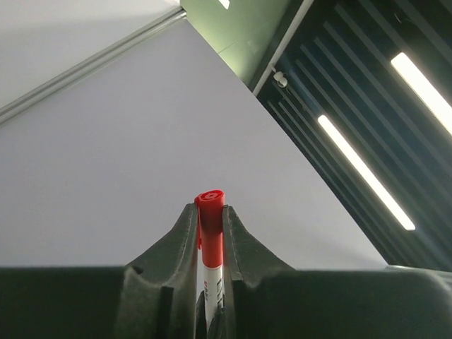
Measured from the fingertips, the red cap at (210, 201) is 13 mm away.
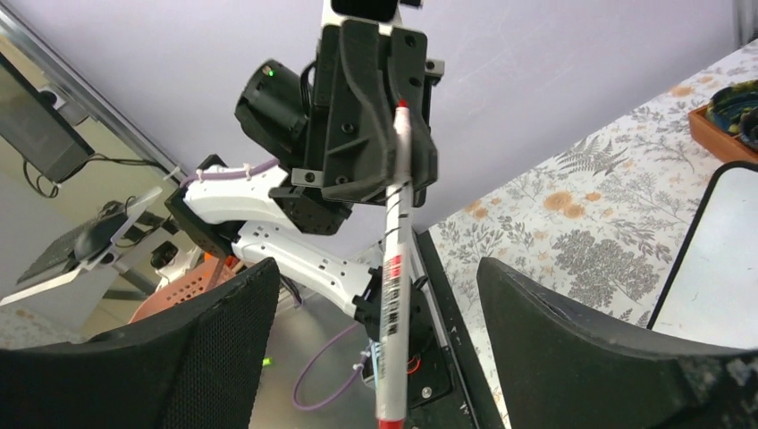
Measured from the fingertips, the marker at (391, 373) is 39 mm away.
